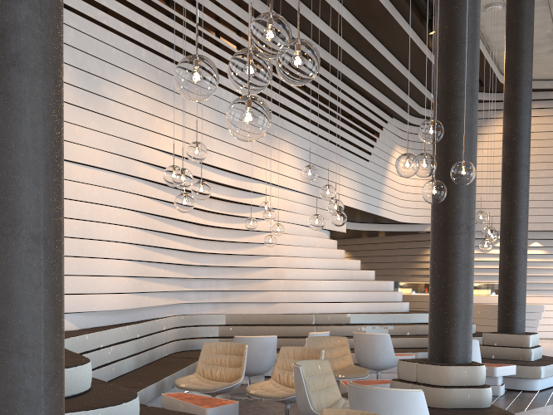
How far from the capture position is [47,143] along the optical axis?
1.57 m

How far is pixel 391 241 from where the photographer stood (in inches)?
801

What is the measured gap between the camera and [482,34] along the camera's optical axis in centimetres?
1472

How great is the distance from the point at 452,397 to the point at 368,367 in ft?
11.1

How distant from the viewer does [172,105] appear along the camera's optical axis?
874 cm

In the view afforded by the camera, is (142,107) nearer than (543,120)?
Yes

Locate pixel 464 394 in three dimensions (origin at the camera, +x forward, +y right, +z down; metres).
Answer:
(5.95, 1.56, 1.54)

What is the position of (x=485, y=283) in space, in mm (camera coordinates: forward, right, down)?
(19251, 5458, 1990)

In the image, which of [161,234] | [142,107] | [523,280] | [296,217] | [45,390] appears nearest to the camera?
[45,390]

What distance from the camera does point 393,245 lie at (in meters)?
20.4

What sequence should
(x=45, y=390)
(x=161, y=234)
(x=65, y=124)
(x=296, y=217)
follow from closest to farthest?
(x=45, y=390) < (x=65, y=124) < (x=161, y=234) < (x=296, y=217)

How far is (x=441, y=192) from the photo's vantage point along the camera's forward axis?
16.8ft

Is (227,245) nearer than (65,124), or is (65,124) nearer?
(65,124)

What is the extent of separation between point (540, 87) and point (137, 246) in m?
12.7

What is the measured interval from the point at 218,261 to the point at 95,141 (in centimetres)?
370

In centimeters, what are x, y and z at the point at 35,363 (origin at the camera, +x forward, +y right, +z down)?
(149, -50, 32)

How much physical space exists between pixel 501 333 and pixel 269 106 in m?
4.70

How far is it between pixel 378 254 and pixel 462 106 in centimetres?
1467

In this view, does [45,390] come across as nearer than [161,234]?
Yes

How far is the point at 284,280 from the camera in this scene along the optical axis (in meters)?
11.3

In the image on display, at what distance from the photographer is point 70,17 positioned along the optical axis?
23.6 ft

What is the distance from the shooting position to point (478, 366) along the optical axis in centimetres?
606

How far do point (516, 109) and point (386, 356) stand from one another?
13.0 feet
